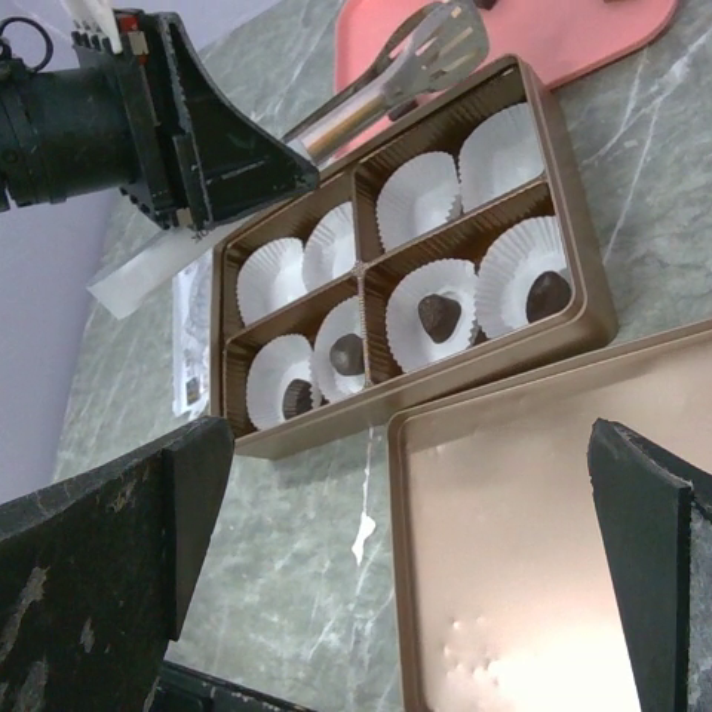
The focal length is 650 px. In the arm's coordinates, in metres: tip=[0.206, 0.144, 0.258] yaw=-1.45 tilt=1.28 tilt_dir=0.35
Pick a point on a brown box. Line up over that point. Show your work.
Brown box: at (441, 125)
Going straight down, the gripper lands at: (707, 513)
Offset right in the picture: about -0.143 m
Offset up in the picture: about 0.286 m
Picture right, in the arm's axes = (cos(yaw), sin(yaw)) = (cos(-1.45), sin(-1.45)) = (0.121, -0.993)
Picture up, in the arm's axes = (-sin(yaw), cos(yaw)) = (0.993, 0.121)
Move = offset right * picture right + offset up * picture up = -0.143 * (0.121, -0.993) + 0.286 * (0.993, 0.121) = (0.267, 0.177) m
Goal = tip + move = (0.206, 0.144) + (0.267, 0.177) = (0.473, 0.321) m
Distance to move = sqrt(0.267^2 + 0.177^2) = 0.320 m
Already lined up (within 0.02 m)? 0.320 >= 0.02, so no
